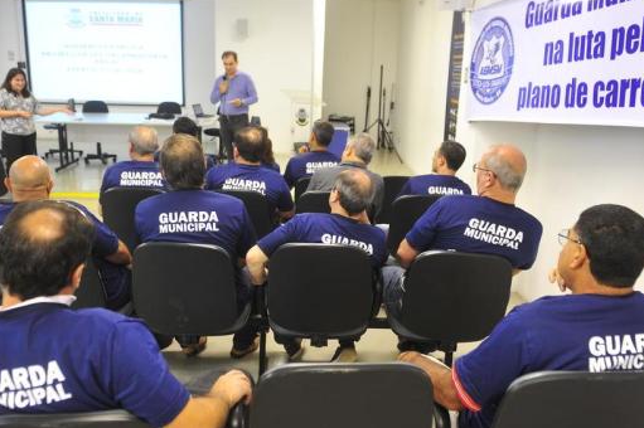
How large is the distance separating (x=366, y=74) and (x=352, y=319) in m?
9.01

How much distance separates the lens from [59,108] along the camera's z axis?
20.8 ft

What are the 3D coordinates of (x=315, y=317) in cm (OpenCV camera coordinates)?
(-3, 42, 216)

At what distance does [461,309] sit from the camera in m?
2.11

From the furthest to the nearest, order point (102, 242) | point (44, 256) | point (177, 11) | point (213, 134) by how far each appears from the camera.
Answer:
point (177, 11) > point (213, 134) > point (102, 242) > point (44, 256)

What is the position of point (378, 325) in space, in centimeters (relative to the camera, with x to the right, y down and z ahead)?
(27, 53, 254)

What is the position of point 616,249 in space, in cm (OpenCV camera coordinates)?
(69, 8, 124)

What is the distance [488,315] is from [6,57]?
11.1 meters

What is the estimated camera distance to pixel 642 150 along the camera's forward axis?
7.84 ft

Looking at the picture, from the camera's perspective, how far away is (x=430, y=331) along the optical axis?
2177mm

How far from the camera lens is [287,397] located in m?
1.15

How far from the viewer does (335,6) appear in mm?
10239

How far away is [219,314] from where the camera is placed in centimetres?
218

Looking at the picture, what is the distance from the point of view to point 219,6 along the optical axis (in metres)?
9.04

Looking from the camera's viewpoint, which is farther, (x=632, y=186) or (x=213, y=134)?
(x=213, y=134)

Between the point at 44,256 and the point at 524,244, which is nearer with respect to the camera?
the point at 44,256

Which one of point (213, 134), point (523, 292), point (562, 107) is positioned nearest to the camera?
point (562, 107)

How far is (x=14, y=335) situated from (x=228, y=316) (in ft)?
3.91

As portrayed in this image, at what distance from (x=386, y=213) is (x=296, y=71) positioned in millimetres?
5855

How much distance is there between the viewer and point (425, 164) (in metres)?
7.71

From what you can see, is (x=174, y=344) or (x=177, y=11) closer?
(x=174, y=344)

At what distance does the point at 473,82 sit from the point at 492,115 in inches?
15.4

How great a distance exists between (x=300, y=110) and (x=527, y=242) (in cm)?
723
